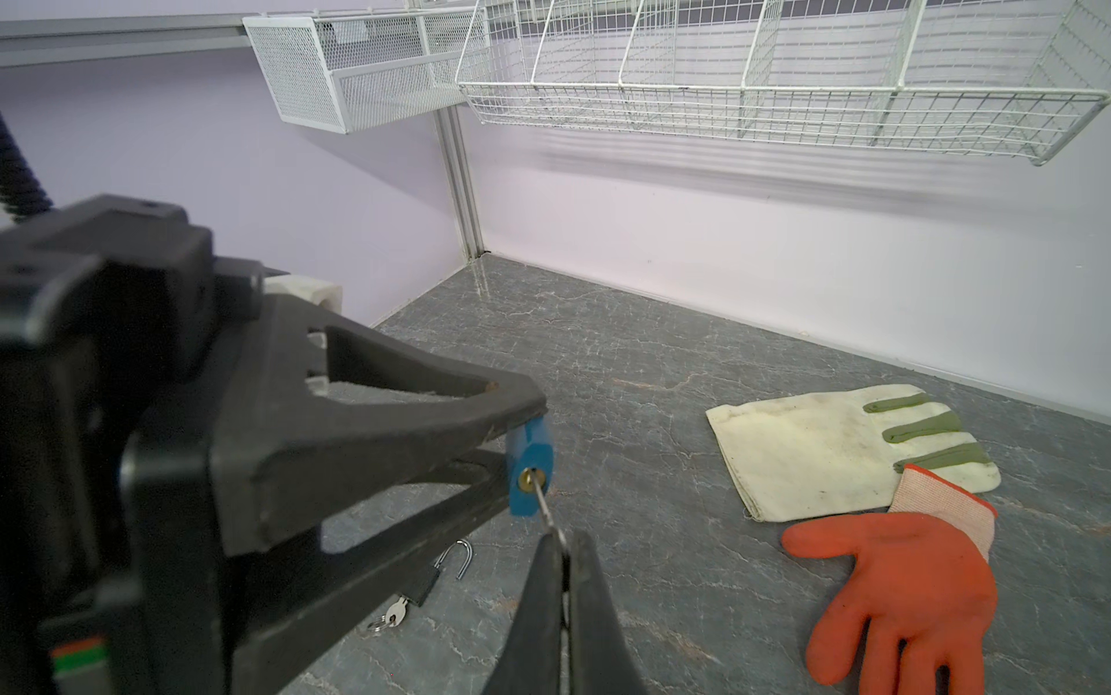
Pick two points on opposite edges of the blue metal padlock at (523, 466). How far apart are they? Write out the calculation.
Actual span ≈ 1.3 cm
Opposite edges: (507, 468), (554, 465)
Apparent span = √((554 - 507)² + (468 - 465)²) = 47 px
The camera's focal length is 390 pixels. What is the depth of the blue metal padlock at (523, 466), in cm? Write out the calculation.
Depth = focal length · actual span / apparent span = 390 · 1.3 / 47 = 10.8 cm
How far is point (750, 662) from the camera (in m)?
0.283
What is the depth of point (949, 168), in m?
0.416
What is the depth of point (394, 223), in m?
0.699
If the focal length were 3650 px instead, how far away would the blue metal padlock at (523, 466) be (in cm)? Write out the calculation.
Depth = focal length · actual span / apparent span = 3650 · 1.3 / 47 = 101.0 cm
